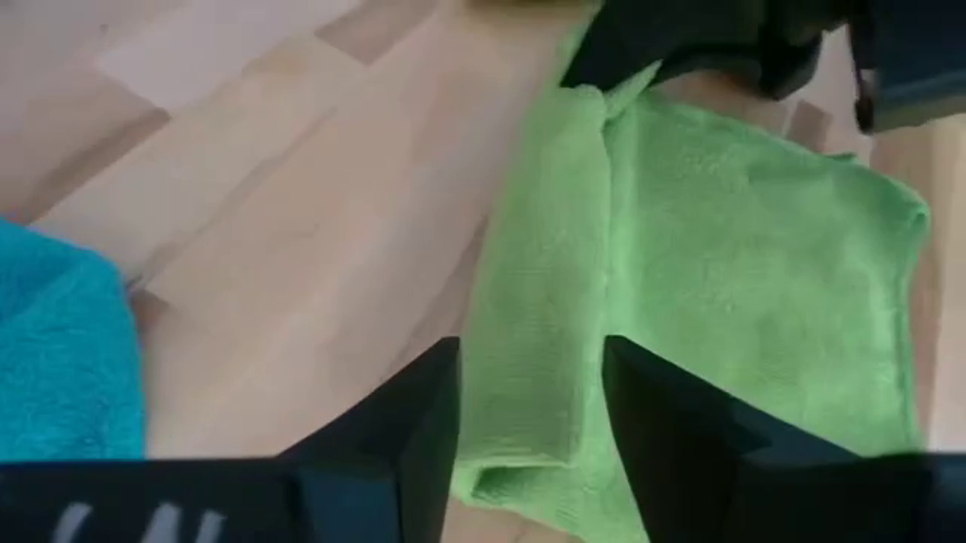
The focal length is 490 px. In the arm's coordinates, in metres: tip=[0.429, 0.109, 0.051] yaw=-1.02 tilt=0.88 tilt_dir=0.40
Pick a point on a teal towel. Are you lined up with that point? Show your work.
Teal towel: at (71, 400)
Spot straight below the gripper: (513, 378)
Gap right in the picture ≈ -0.116 m
Gap up in the picture ≈ -0.003 m
Picture right, in the arm's axes = (cos(yaw), sin(yaw)) = (cos(-1.02), sin(-1.02)) = (0.523, -0.852)
Picture up, in the arm's axes = (-sin(yaw), cos(yaw)) = (0.852, 0.523)
Move = gap right × picture right + gap up × picture up = -0.116 × (0.523, -0.852) + (-0.003) × (0.852, 0.523) = (-0.063, 0.097) m
New position = tip + move = (0.429, 0.109) + (-0.063, 0.097) = (0.366, 0.206) m
Length of the move = √((-0.063)² + 0.097²) = 0.116 m
Lined up (within 0.02 m)? 0.116 ≥ 0.02, so no
